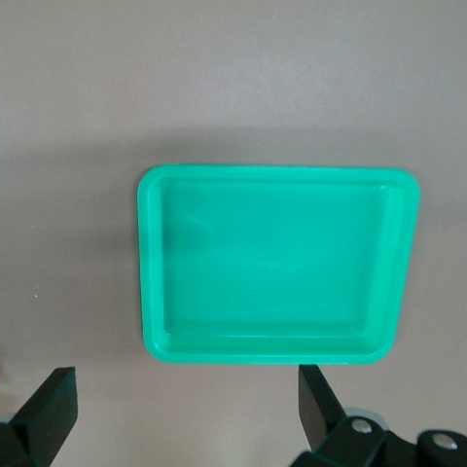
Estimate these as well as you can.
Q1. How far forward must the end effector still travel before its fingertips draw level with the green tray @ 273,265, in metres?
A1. 0.326

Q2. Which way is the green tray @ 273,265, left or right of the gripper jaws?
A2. right

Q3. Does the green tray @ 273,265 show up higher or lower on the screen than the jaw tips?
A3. higher

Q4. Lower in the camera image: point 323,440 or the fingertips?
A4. point 323,440

